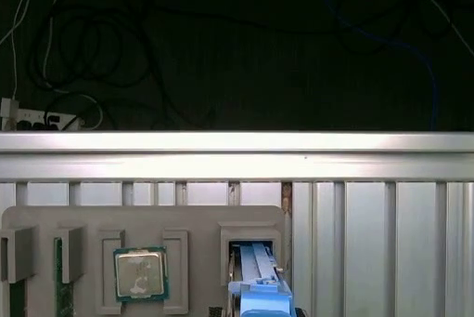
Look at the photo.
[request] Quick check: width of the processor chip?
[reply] Around 3.5 cm, I'd say.
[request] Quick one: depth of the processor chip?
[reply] Looks like 25.5 cm.
